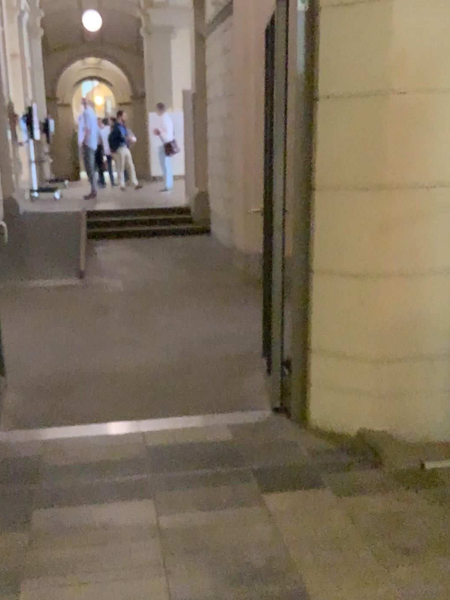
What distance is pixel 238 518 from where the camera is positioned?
275 cm

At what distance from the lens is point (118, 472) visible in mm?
3134

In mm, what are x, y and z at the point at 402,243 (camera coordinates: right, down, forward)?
(820, -258, 3275)

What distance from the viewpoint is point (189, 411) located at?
3.86m

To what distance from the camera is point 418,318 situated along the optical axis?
3357mm

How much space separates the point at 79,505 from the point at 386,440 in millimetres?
1511

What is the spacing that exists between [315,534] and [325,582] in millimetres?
302

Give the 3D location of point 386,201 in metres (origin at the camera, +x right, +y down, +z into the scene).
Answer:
(0.73, -0.45, 3.23)

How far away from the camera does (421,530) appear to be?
2.65 metres

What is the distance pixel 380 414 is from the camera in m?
3.46

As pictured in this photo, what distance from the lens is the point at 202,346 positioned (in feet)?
16.3

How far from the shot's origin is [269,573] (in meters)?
2.39

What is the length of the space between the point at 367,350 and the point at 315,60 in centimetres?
138

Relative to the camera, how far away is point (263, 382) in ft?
14.0

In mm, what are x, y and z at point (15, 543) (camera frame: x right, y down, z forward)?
(-788, 916, 2552)

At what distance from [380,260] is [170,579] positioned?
1737mm

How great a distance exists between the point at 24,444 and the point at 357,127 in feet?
7.23
